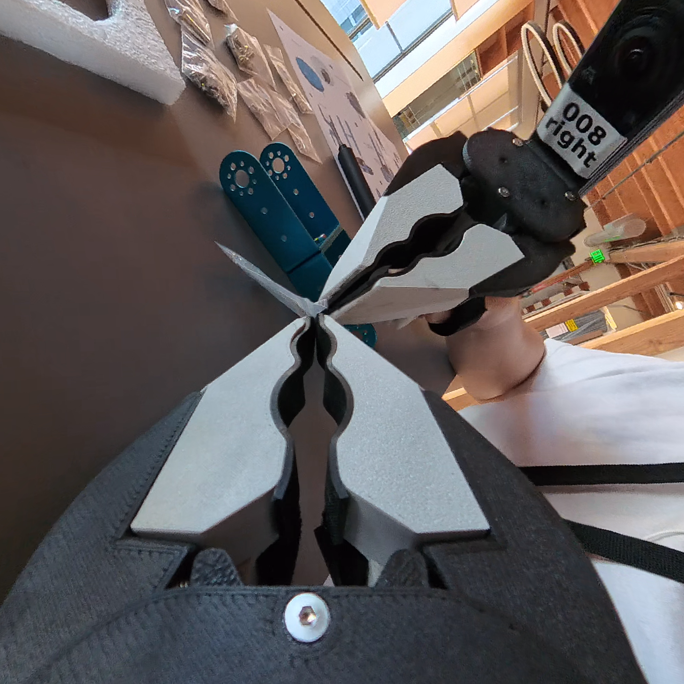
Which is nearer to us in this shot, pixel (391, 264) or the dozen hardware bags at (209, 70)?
Pixel (391, 264)
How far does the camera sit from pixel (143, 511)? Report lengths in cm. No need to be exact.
Approximately 6 centimetres
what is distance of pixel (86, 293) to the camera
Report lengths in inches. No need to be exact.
Approximately 4 inches
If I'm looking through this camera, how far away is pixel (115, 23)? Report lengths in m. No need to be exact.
Approximately 0.16 metres
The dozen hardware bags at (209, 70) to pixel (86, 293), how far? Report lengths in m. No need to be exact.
Approximately 0.19 metres
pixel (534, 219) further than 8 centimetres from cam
Yes
